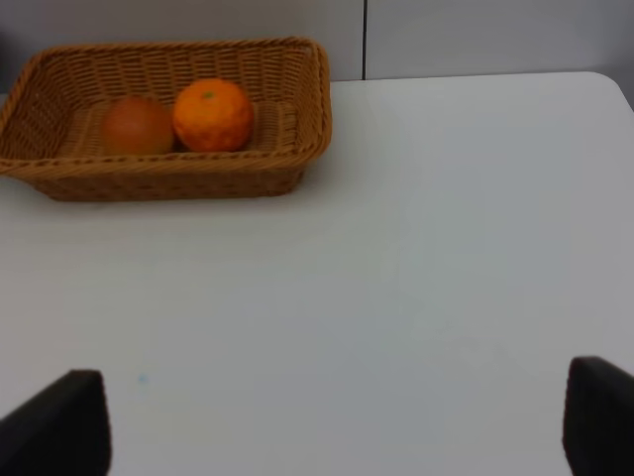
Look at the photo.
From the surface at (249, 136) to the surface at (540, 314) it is 30.2 cm.
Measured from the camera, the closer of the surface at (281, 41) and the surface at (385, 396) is the surface at (385, 396).
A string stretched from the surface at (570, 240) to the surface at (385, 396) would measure 21.4 cm.
